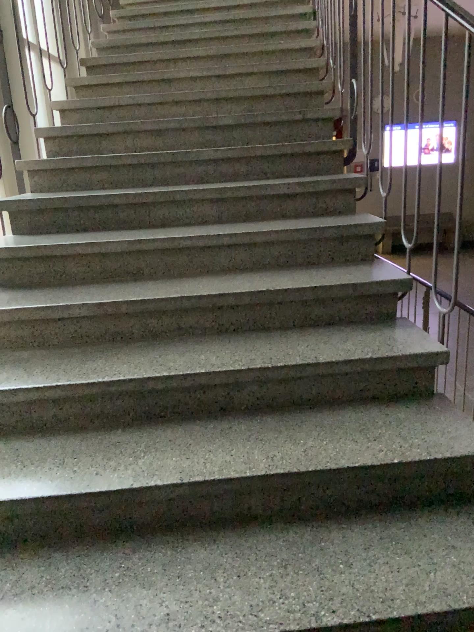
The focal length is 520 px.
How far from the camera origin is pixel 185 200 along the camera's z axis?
2.35m

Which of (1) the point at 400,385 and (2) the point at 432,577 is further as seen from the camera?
(1) the point at 400,385

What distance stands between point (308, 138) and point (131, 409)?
5.70ft

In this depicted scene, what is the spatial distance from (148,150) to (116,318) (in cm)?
123

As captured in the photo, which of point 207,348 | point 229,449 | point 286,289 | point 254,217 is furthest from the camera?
point 254,217

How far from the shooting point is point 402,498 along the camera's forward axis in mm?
1369

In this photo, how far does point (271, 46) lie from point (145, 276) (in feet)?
7.54

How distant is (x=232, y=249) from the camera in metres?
2.07

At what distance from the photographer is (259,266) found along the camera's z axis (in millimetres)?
2064

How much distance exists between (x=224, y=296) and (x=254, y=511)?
741mm

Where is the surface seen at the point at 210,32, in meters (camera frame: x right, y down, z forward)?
(-0.19, -2.05, 3.87)

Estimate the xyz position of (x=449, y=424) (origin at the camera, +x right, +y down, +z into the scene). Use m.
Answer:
(0.59, 0.32, 1.45)

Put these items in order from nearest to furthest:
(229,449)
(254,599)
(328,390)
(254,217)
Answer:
(254,599)
(229,449)
(328,390)
(254,217)

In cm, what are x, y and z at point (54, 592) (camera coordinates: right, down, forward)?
(-41, 63, 117)

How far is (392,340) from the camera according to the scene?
5.46 ft

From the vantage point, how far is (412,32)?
172cm

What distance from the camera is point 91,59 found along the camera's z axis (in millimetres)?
3609

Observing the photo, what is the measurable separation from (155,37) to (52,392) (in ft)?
10.7

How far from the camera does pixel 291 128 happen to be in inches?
107

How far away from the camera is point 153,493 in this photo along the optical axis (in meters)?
1.30

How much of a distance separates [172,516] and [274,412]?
1.42 feet

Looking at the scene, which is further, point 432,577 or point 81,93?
point 81,93

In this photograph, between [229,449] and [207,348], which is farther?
[207,348]
